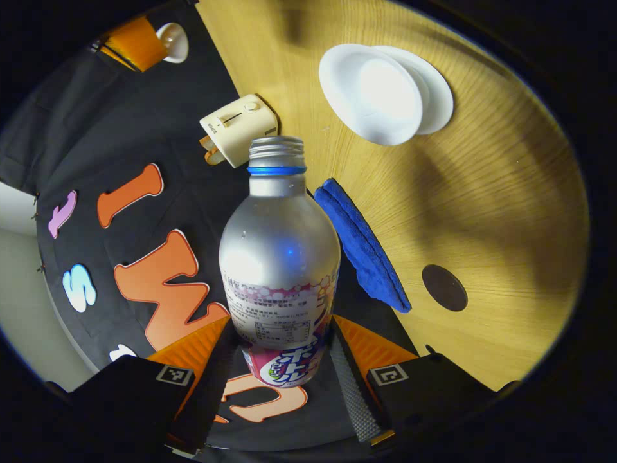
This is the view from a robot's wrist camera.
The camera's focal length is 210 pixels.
### What's the range from the camera to the spot at pixel <434, 154>?
about 0.150 meters

### What's the range from the camera to the spot at pixel <212, 162>?
about 0.460 meters

### What's the range from the camera to the spot at pixel <281, 178>?
about 0.089 meters

### What's the range from the camera to the spot at pixel <182, 362>?
about 0.068 meters

